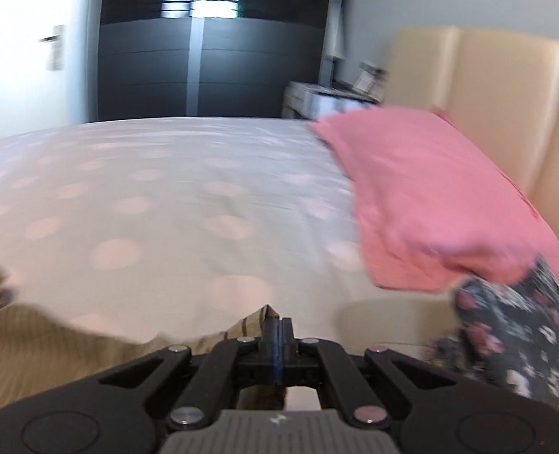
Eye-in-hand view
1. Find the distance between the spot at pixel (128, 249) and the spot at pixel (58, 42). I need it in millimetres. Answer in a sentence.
As the crow flies, the spot at pixel (128, 249) to the spot at pixel (58, 42) is 2091 millimeters.
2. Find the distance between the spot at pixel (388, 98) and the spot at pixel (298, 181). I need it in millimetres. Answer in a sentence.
As the crow flies, the spot at pixel (388, 98) to the spot at pixel (298, 181) is 877 millimeters.
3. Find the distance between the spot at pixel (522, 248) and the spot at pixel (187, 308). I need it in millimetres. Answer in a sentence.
As the crow flies, the spot at pixel (522, 248) to the spot at pixel (187, 308) is 506 millimeters.
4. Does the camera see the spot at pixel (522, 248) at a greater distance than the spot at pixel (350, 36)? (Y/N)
N
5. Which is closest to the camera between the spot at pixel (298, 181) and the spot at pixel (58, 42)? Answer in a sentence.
Weighing the spot at pixel (298, 181) against the spot at pixel (58, 42) for camera distance, the nearer is the spot at pixel (298, 181).
